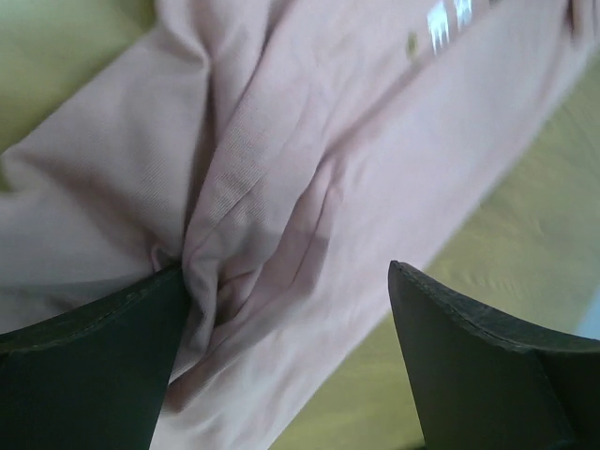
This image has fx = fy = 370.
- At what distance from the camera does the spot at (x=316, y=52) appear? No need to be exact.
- 144 mm
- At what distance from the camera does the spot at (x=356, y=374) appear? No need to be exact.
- 262 mm
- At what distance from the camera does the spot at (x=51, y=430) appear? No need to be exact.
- 71 mm
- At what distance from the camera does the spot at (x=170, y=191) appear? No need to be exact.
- 122 mm
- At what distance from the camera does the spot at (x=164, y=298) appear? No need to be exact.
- 124 mm
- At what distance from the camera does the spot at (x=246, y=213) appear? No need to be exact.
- 135 mm
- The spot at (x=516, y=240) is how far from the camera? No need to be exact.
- 345 mm
